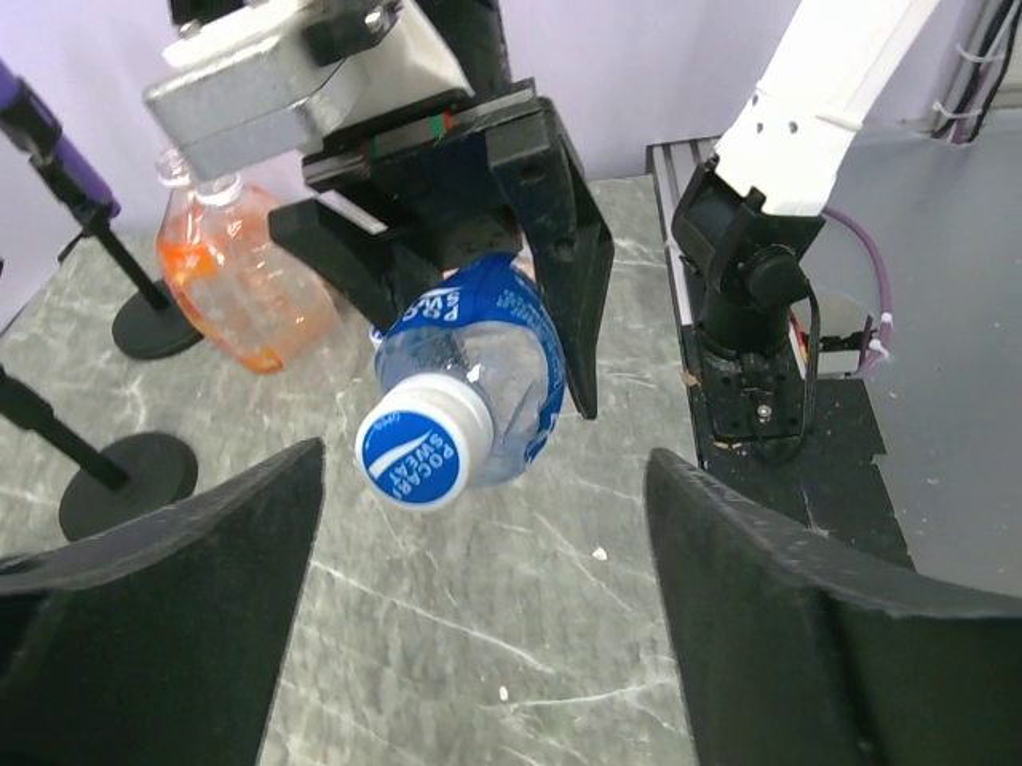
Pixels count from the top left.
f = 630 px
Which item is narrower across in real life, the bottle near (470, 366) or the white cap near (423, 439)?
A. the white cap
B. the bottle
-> A. the white cap
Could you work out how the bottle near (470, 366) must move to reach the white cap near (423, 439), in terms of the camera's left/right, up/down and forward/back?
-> left by 1 cm / down by 2 cm / back by 3 cm
